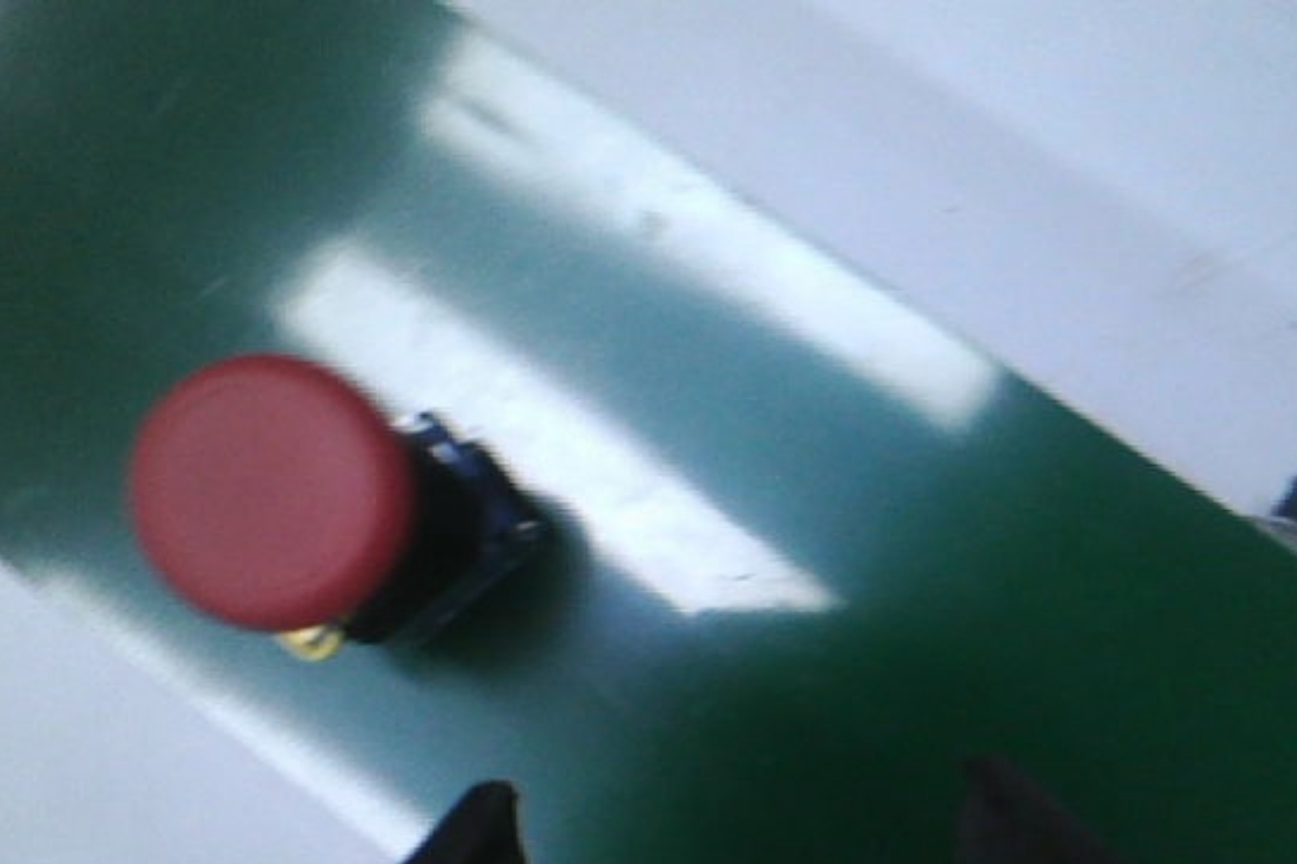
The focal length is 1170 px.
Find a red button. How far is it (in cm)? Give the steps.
Location: (270, 477)
Edge pixels: (170, 393), (370, 594)
Span in the image = √((370 − 170)² + (594 − 393)²) = 284 px
True span ≈ 3.1 cm
Distance = focal length × true span / span in the image = 1170 × 3.1 / 284 = 12.8 cm
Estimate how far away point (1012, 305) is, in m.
0.297
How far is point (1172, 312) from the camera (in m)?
0.297
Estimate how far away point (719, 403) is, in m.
0.228
